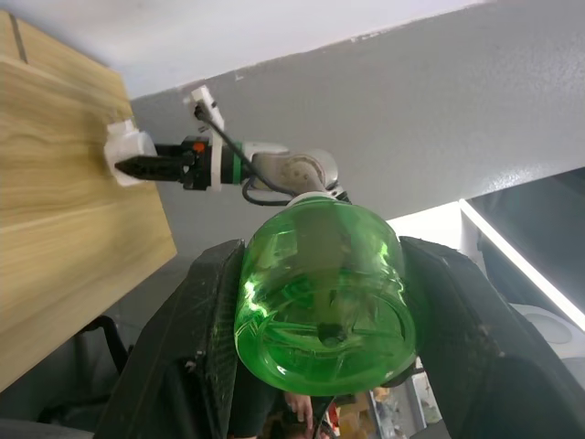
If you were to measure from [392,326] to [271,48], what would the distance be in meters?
0.63

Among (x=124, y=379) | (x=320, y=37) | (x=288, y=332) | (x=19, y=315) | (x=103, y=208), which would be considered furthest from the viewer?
(x=320, y=37)

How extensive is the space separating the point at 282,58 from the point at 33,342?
61.2 cm

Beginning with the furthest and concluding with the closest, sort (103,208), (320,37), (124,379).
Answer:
(320,37) → (103,208) → (124,379)

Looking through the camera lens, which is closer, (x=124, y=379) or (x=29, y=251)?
(x=124, y=379)

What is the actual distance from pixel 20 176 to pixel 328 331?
0.982ft

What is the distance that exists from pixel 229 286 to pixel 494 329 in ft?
0.17

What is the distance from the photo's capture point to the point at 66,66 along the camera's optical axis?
0.38m

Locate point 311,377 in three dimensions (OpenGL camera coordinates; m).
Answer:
(0.005, -0.039, -0.089)

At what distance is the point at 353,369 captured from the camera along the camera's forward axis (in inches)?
3.43

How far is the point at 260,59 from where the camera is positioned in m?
0.67

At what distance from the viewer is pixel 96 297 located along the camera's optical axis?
343 millimetres

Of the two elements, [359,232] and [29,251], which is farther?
[29,251]

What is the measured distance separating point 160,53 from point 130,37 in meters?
0.07

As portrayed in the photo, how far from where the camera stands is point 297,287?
76 mm

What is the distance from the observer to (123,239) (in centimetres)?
41.4

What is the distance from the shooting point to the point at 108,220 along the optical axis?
389mm

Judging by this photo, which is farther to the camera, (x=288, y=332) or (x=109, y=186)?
(x=109, y=186)

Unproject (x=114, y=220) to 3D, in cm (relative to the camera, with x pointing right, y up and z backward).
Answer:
(-19.9, -0.3, -40.2)

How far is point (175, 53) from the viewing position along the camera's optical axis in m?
0.51

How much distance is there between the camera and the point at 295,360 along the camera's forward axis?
0.285 feet

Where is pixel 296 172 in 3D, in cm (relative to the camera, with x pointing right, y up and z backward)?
(0.5, 5.0, -39.1)

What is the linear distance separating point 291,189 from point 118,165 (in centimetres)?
19.2
